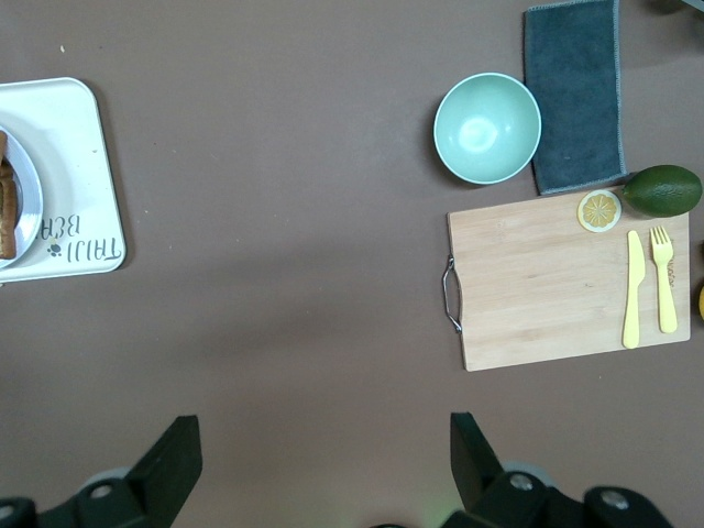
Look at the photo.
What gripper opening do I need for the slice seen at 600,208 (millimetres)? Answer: 59 millimetres
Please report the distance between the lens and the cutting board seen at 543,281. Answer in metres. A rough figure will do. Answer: 0.60 metres
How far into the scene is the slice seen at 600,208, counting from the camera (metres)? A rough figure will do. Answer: 0.58 metres
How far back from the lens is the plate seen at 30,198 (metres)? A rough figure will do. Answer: 0.60 metres
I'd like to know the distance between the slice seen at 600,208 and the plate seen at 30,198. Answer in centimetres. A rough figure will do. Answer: 80 centimetres
